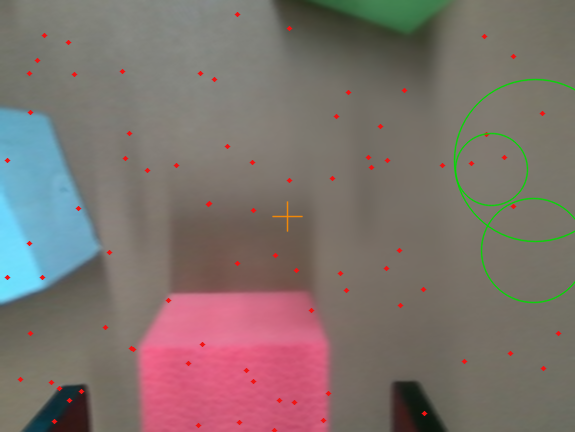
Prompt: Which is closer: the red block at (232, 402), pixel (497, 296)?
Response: the red block at (232, 402)

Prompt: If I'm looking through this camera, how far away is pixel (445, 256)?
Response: approx. 8.9 in

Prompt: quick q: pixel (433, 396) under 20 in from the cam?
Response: yes

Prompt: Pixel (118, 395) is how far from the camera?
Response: approx. 8.9 in

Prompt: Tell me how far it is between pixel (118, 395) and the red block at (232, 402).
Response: approx. 3.5 in

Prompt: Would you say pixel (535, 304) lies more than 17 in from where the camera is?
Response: no

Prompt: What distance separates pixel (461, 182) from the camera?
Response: approx. 8.7 in

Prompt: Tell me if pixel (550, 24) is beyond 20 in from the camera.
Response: no

